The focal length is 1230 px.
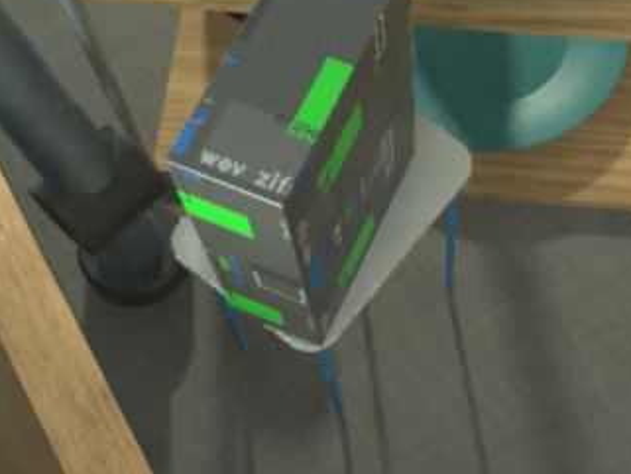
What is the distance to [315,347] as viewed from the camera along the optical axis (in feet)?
2.53

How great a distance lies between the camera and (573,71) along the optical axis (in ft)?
3.54

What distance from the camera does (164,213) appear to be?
1.04 meters

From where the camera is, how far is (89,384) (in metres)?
1.72

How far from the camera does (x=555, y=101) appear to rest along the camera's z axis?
106.5 centimetres

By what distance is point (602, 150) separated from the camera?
41.50 inches

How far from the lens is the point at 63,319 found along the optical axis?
5.767ft

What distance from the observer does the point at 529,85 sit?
3.545 feet
